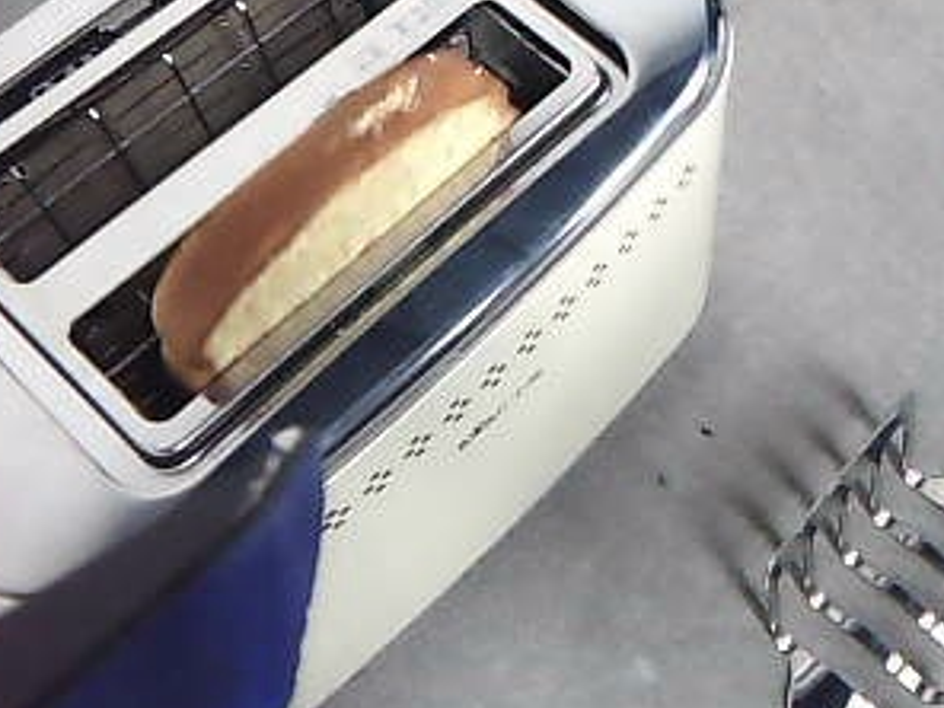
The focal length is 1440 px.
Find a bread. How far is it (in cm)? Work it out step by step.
Pixel: (358, 170)
Endpoints: (160, 336), (483, 71)
Size in pixels = √((483 - 160)² + (336 - 71)²) = 418 px
Physical size ≈ 9.4 cm
Depth = focal length · physical size / size in pixels = 1440 · 9.4 / 418 = 32.4 cm
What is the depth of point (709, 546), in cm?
50.6
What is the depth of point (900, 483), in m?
0.520
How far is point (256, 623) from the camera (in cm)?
11.2
